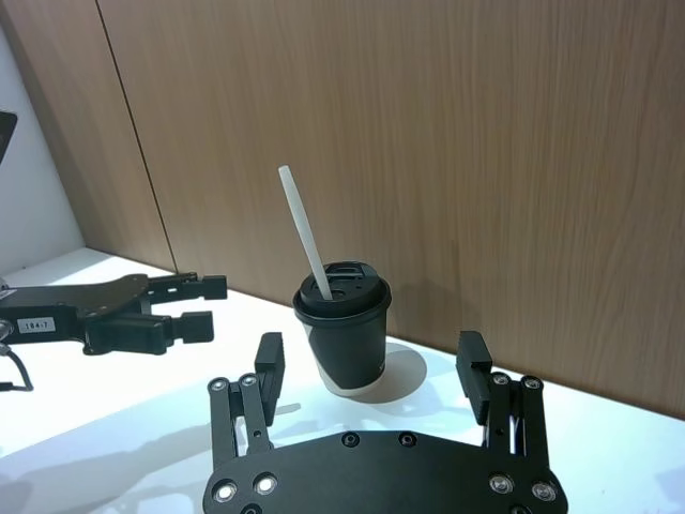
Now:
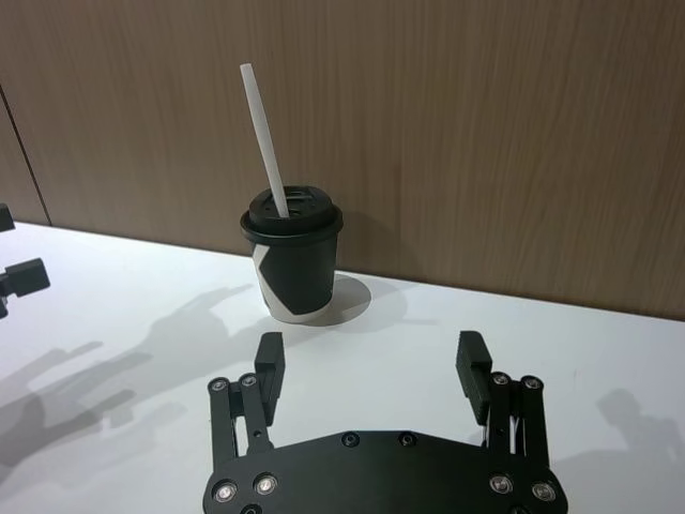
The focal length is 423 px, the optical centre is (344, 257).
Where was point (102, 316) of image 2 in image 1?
[189, 366]
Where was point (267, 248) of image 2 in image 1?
[311, 328]
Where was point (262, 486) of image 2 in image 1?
on the gripper
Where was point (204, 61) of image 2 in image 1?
[282, 144]
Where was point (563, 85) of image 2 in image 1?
[635, 166]
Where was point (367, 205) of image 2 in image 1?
[428, 279]
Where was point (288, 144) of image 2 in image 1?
[353, 217]
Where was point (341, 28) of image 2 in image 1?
[394, 113]
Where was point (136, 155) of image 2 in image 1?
[233, 220]
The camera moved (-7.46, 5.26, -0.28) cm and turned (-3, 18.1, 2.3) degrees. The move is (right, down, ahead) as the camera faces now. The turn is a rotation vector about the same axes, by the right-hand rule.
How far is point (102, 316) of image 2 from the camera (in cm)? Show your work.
Same point in image 1: (189, 366)
Lens distortion: small
Corrected for the turn = (189, 366) rotated by (3, -18.1, -2.3) degrees = (20, 371)
Disparity in x = 20 - 102 = -82 px
Pixels from centre = 20 - 344 = -324 px
Depth = (focal length * move right - pixels from centre * move ahead) / disparity = (423 * (-7.46) - (-324) * (-0.28)) / (-82) = (-3155.58 - 90.72) / (-82) = -3246.3 / (-82) = 39.6 cm
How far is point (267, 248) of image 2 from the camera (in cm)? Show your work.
Same point in image 1: (311, 328)
Lens distortion: small
Corrected for the turn = (311, 328) rotated by (3, -18.1, -2.3) degrees = (172, 314)
Disparity in x = 172 - 267 = -95 px
Pixels from centre = 172 - 344 = -172 px
Depth = (focal length * move right - pixels from centre * move ahead) / disparity = (423 * (-7.46) - (-172) * (-0.28)) / (-95) = (-3155.58 - 48.16) / (-95) = -3203.74 / (-95) = 33.7 cm
